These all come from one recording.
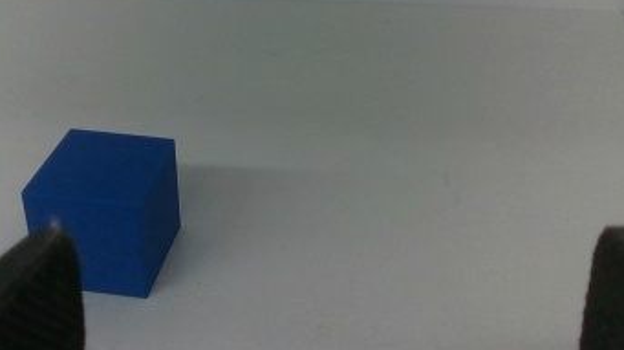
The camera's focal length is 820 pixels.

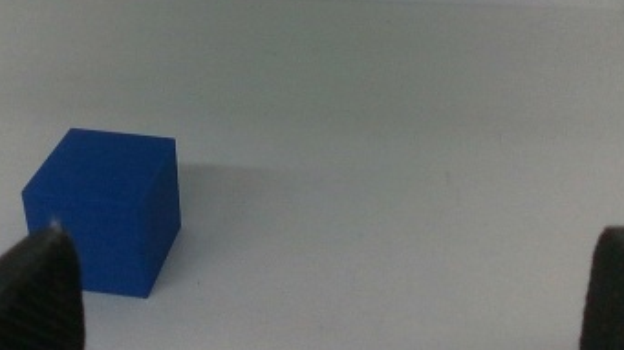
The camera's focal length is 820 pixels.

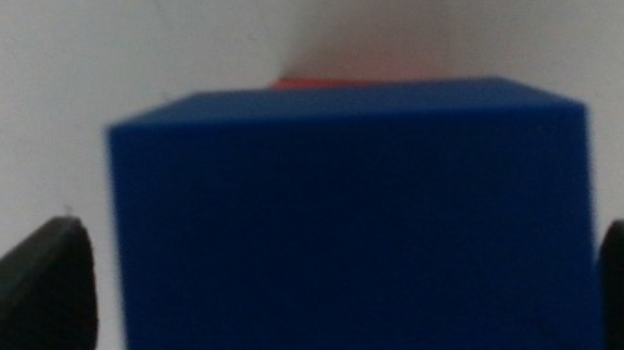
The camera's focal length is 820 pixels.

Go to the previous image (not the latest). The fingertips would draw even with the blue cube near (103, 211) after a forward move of 7.7 inches.
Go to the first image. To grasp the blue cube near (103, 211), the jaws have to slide left.
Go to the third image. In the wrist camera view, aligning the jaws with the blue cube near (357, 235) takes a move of 0.2 inches right and 0.3 inches up.
